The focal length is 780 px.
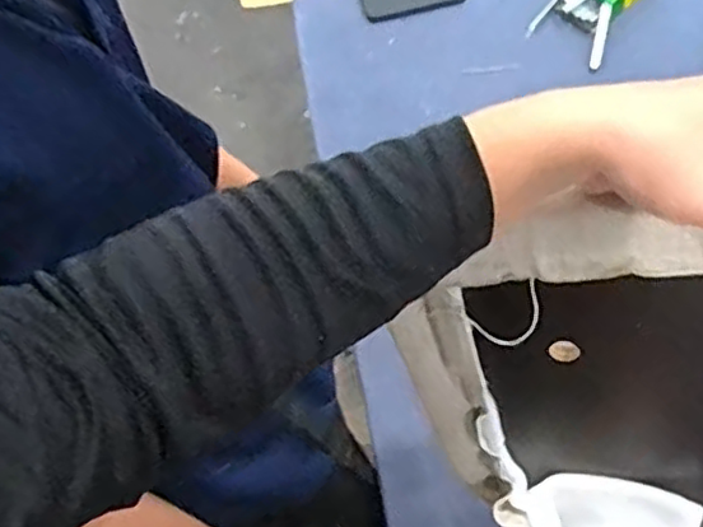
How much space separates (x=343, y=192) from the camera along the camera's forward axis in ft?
1.236

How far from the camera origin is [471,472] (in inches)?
24.91

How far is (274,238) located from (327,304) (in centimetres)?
4.0

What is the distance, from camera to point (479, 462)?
0.617 metres

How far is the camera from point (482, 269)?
45.6 centimetres

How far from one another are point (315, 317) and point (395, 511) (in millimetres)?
481

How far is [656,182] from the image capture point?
0.354 metres

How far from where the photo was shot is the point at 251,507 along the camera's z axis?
0.702m

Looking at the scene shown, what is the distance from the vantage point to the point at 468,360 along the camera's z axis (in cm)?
51.7

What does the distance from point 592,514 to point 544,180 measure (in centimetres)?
44.8

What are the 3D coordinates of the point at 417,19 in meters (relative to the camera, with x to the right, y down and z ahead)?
(0.104, -0.346, 1.180)

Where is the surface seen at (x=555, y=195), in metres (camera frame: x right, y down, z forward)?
(0.110, -0.036, 0.409)

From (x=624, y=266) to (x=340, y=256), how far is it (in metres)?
0.161

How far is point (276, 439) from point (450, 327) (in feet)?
0.843

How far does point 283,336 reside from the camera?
1.262 feet

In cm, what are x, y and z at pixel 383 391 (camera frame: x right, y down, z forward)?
(3.8, 13.8, 83.3)

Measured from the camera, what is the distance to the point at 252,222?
37.5 centimetres
